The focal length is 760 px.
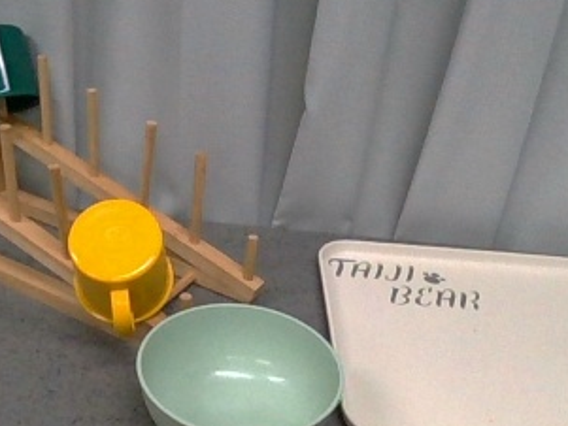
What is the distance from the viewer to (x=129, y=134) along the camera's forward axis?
0.744 meters

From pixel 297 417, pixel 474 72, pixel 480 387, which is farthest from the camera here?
pixel 474 72

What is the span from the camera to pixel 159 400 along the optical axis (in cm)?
49.2

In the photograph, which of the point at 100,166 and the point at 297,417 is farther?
the point at 100,166

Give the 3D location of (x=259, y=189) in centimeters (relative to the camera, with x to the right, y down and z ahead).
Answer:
(-2.6, -2.3, 77.5)

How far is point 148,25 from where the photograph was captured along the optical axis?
0.698 m

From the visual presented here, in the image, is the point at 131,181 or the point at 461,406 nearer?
the point at 461,406

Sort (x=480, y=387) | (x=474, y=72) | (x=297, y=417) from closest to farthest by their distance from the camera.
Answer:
(x=297, y=417) → (x=480, y=387) → (x=474, y=72)

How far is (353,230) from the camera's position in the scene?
2.613 feet

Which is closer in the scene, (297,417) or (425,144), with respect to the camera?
(297,417)

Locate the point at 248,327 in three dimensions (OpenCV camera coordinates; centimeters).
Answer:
(-2.7, 8.4, 55.1)

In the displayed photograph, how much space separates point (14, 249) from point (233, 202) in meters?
0.223

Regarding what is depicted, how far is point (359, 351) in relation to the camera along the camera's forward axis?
24.18 inches

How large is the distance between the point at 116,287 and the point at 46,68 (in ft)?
0.922

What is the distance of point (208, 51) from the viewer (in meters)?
0.700

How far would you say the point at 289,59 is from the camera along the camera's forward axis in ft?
2.377

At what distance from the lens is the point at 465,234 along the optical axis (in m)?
0.785

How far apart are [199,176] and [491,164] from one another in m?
0.288

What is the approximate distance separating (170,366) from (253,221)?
29.2 cm

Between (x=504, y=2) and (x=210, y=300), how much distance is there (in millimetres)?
351

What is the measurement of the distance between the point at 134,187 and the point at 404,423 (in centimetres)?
37.1

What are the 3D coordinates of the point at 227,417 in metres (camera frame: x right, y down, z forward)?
(-0.039, 0.143, 0.515)

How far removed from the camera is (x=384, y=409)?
551 millimetres
